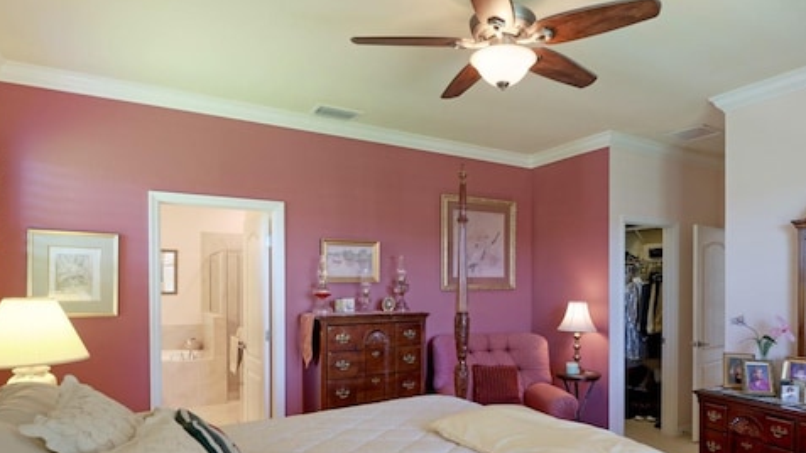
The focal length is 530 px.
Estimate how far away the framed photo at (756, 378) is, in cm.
298.8
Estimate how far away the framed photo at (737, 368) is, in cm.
313.3
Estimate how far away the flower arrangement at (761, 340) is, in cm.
312.5
